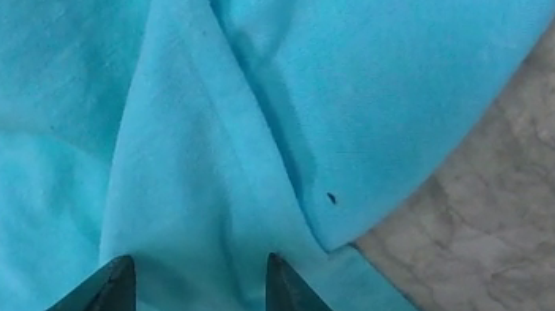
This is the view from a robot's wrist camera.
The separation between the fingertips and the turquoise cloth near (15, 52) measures 7 cm.
